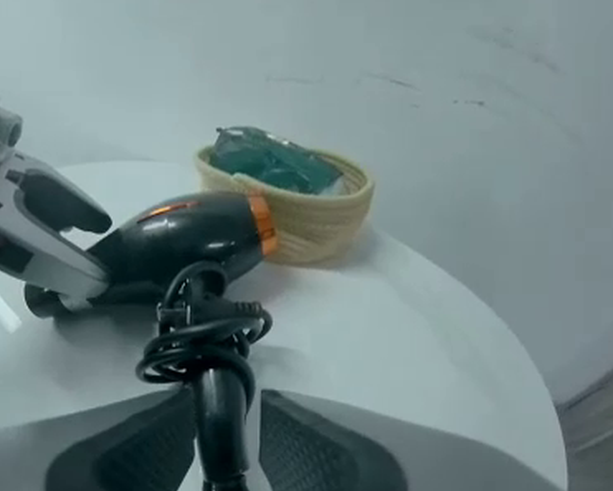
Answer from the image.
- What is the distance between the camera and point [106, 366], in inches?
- 5.4 inches
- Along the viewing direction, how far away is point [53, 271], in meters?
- 0.099 meters
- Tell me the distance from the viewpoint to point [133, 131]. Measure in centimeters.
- 45.1 centimeters
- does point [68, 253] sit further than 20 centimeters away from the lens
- no
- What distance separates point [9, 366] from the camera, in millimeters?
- 101 millimeters
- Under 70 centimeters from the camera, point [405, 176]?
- yes
